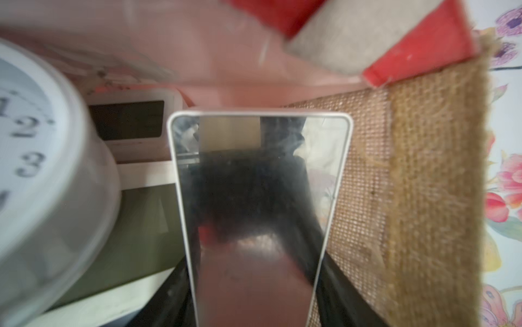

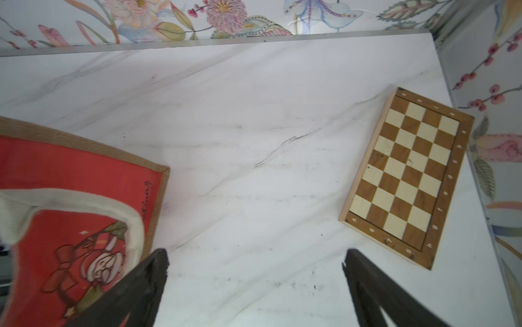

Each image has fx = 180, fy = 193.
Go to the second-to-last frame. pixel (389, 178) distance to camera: 8cm.
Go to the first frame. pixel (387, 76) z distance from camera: 7cm.
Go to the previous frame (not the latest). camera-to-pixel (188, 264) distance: 8cm.
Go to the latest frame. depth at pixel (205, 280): 29cm.
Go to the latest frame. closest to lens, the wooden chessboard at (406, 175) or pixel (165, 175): The wooden chessboard at (406, 175).
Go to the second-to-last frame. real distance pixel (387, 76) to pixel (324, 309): 9cm.
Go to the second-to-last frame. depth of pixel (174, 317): 7cm.
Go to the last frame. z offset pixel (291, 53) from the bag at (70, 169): 21cm.
